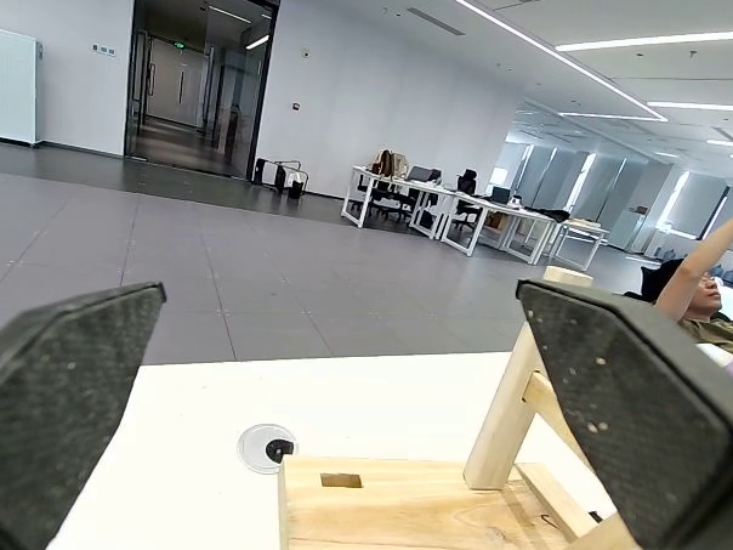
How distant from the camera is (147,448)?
31.8cm

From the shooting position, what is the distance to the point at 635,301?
68mm

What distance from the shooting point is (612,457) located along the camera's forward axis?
0.212 feet

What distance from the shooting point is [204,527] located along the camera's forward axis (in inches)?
10.61

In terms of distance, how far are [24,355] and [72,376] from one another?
0.035ft

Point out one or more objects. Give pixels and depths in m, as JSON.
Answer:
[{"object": "standing leg", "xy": [512, 404], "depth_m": 0.267}, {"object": "seat board", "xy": [401, 512], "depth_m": 0.231}]

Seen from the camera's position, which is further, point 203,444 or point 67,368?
point 203,444

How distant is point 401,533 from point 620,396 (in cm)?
20.8

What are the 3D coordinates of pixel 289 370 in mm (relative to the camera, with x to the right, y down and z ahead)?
(-102, 126, 480)

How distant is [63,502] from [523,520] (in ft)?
0.918

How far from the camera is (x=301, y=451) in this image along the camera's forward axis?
361mm

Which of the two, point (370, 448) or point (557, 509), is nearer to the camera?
point (557, 509)

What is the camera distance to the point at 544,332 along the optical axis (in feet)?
0.275

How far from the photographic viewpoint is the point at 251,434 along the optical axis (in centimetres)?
36.4

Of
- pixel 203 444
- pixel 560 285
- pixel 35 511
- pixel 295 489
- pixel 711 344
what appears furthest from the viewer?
pixel 711 344

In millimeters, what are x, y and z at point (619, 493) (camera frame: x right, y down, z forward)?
(44, 38, 63)

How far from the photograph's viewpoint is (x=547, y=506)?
0.257 meters

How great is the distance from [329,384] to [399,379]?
0.112 m
